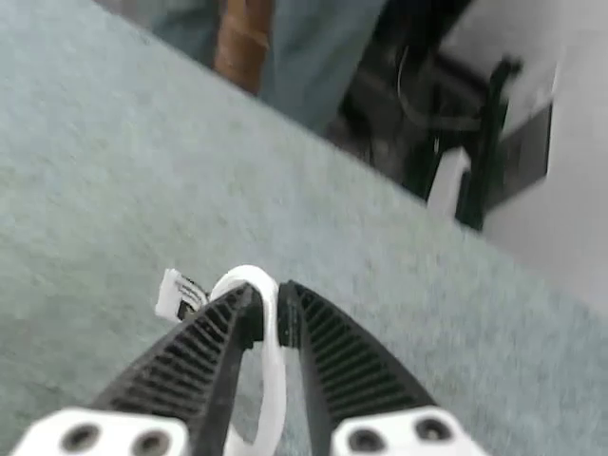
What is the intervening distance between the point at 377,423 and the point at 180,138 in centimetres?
34.8

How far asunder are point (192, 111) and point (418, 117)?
1133 mm

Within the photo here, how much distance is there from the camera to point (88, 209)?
33.7 cm

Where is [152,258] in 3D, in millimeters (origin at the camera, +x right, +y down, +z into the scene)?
(-113, 29, 336)

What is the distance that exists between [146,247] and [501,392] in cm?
32.3

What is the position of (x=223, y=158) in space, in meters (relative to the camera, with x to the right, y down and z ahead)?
(-0.067, -0.057, 0.389)

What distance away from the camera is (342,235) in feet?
1.29

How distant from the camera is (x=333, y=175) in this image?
1.365ft

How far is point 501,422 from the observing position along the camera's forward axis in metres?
0.36

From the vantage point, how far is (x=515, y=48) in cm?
130.5

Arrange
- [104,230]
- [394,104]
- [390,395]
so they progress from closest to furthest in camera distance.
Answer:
[390,395]
[104,230]
[394,104]

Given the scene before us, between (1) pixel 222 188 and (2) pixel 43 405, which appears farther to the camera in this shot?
(1) pixel 222 188

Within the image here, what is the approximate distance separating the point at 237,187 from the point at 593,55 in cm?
101.9

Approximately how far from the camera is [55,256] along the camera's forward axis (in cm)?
31.6

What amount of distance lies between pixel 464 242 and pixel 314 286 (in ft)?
0.54

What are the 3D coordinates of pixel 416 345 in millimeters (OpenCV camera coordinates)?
(101, 106, 371)

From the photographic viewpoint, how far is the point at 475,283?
413mm

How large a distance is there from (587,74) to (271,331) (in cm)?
114.7

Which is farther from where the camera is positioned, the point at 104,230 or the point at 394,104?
the point at 394,104

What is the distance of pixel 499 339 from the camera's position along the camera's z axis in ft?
1.30

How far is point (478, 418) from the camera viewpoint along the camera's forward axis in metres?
0.36

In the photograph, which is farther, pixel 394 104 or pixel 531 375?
pixel 394 104

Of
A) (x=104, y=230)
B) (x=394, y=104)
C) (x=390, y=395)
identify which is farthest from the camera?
(x=394, y=104)
